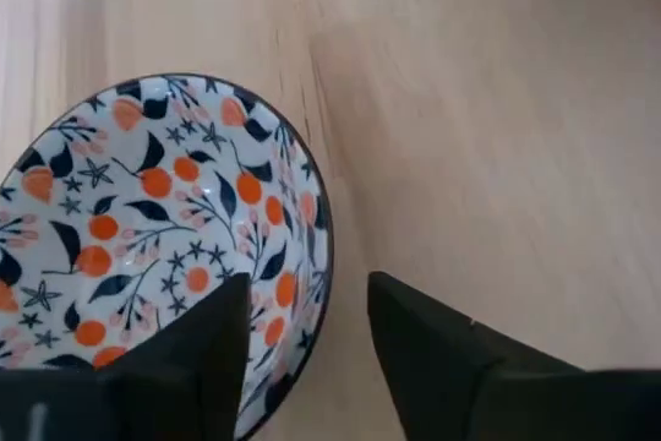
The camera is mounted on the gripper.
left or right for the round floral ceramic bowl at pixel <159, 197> Left
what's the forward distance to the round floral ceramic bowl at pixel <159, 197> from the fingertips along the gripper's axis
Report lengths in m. 0.060 m
